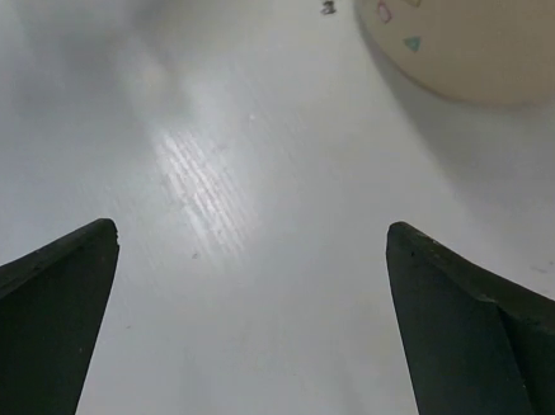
In this image, the depth of the spot at x=103, y=20 is roughly 38 centimetres.
In terms of distance to the camera, between the spot at x=375, y=405 and the spot at x=476, y=107 the larger belongs to the spot at x=476, y=107.
The camera sees the spot at x=86, y=340 at a depth of 13 centimetres.
The range from the camera to the spot at x=0, y=273 is 10 centimetres.
The camera depth at the spot at x=281, y=223 is 35 centimetres.
The spot at x=125, y=166 sits 35 centimetres from the camera.
